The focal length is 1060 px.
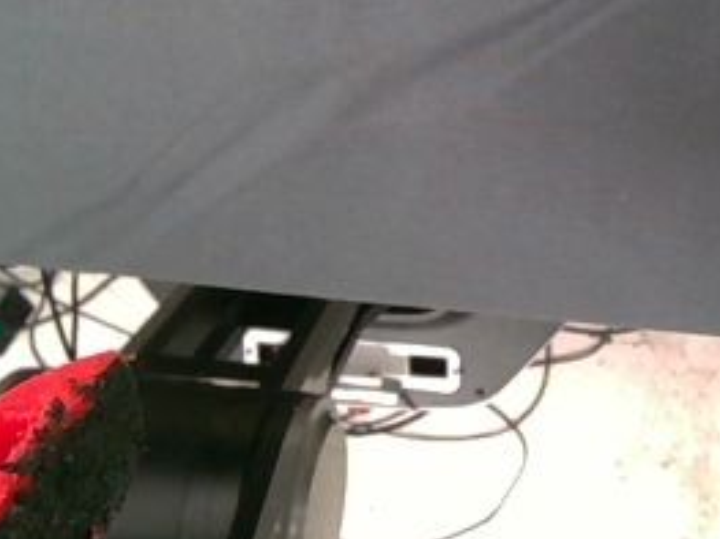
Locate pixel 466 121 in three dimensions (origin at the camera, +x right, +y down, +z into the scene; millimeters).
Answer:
(23, -31, 221)

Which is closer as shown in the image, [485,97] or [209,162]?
[485,97]

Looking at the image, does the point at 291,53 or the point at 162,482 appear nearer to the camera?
the point at 291,53

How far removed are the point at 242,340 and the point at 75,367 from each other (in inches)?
26.26

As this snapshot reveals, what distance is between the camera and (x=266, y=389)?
0.600 m

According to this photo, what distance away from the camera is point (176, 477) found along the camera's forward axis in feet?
1.760

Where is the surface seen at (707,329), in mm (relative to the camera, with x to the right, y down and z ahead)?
(81, 15, 242)

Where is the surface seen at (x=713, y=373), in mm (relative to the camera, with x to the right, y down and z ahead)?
(421, 127, 1237)

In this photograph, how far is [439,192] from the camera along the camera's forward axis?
235mm

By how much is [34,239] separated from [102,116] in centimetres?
4.3

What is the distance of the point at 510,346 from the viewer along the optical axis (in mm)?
974

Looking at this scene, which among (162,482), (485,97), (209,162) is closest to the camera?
(485,97)

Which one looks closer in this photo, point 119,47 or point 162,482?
point 119,47

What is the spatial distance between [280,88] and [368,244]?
43 mm

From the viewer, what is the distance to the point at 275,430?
55.4 cm

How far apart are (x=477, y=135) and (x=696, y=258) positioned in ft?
0.189

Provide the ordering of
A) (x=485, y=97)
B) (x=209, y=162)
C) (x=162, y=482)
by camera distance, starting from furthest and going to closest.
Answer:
1. (x=162, y=482)
2. (x=209, y=162)
3. (x=485, y=97)

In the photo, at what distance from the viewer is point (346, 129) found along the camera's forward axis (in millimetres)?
229

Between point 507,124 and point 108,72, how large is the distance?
0.280ft

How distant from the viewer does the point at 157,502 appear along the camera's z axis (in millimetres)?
531

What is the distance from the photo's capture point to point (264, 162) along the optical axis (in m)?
0.239

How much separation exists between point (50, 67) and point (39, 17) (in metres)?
0.012

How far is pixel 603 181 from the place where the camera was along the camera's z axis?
224 mm
